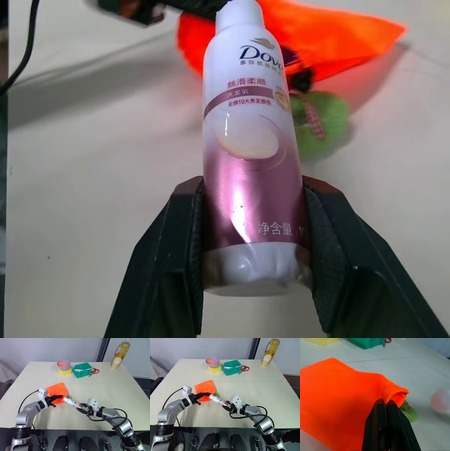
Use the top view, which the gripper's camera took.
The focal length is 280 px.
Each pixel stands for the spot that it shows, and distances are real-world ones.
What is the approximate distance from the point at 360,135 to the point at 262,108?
0.496 feet

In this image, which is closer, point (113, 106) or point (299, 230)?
point (299, 230)

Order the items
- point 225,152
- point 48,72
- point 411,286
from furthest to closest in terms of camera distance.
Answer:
point 48,72
point 225,152
point 411,286

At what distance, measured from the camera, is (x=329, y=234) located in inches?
2.57

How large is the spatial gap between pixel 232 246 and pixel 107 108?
22.0 centimetres

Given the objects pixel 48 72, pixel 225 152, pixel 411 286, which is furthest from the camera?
pixel 48 72

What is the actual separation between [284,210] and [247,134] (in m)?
0.026

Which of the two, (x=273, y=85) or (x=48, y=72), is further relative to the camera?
(x=48, y=72)

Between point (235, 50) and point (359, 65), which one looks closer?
point (235, 50)

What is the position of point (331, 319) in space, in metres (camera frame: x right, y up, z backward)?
(0.025, -0.035, -0.064)

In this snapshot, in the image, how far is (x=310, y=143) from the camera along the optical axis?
0.651 ft

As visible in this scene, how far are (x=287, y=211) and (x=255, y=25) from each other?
0.084 meters

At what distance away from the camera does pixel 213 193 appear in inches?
3.24

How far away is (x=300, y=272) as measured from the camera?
69 mm

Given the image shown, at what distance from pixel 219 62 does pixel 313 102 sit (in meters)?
0.122

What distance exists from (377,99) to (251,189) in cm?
21.7

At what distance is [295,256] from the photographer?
0.070 m

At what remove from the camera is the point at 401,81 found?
0.257 m

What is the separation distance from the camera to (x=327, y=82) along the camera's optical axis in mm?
252

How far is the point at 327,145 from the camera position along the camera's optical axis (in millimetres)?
202

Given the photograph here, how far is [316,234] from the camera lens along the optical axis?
0.238 feet

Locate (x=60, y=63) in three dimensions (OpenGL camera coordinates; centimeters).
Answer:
(-18.0, 11.8, -30.7)

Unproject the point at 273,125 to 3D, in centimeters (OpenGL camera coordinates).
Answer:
(1.6, 1.4, -8.9)
